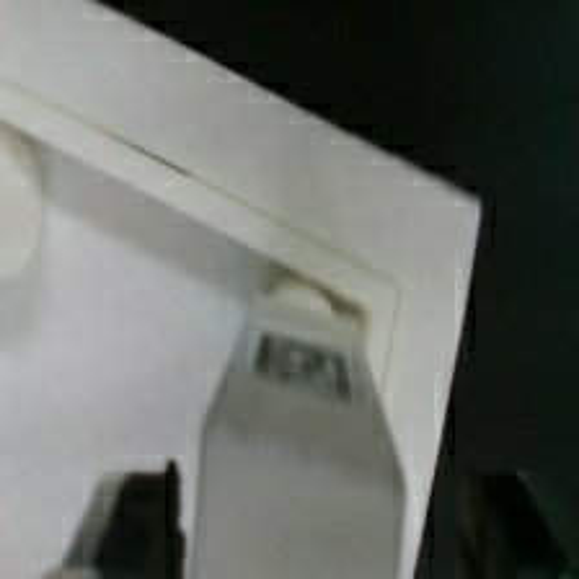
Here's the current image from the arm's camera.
Operator: Check if the leg at (301, 427) is closer to camera than the spot at (383, 288). Reply YES or NO.
Robot: YES
Operator: How far back from the lens is the spot at (272, 115)? Roughly is fine.
Robot: 125 mm
Operator: Depth of the spot at (342, 91) from the viewer? Roughly is fine.
Robot: 150 mm
Operator: How far is the spot at (29, 401) from where the picture was taken? Roughly is fine.
Robot: 154 mm
Operator: Please tell me the depth of the spot at (55, 407) as seen from the camera. Roughly is fine.
Robot: 154 mm
